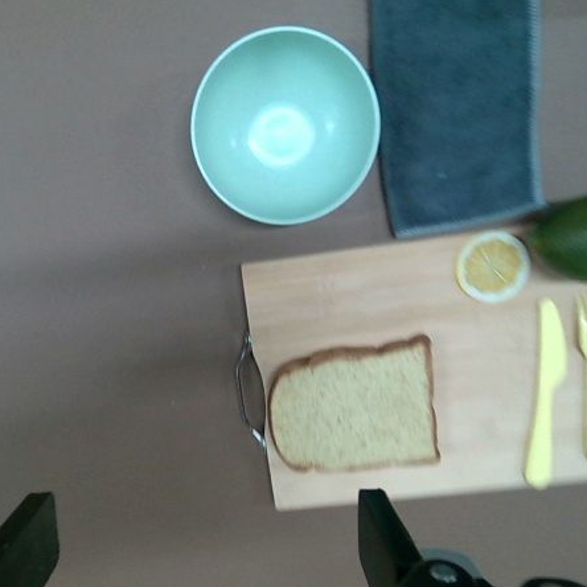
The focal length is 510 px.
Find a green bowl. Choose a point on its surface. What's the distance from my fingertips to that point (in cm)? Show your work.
Where the fingertips would meet: pixel (208, 497), depth ~ 16.4 cm
Green bowl: pixel (284, 127), depth ~ 39.9 cm
Forward = object depth - fingertip depth = 39.9 - 16.4 = 23.5 cm
Right of the fingertips ~ 4.4 cm
Down from the fingertips ~ -20.4 cm
Straight-line distance = sqrt(forward**2 + right**2 + down**2) = sqrt(23.5**2 + 4.4**2 + (-20.4)**2) = 31.4 cm
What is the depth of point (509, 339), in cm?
43.6
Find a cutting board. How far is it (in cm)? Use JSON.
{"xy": [378, 295], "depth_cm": 43.2}
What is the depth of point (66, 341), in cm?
46.3
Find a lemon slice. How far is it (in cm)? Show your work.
Location: (493, 263)
Edges: (456, 267), (529, 267)
Span in the image = 529 - 456 = 73 px
True span ~ 5.9 cm
Distance from the camera = focal length * true span / span in the image = 510 * 5.9 / 73 = 41.2 cm
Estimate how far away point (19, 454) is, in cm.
49.5
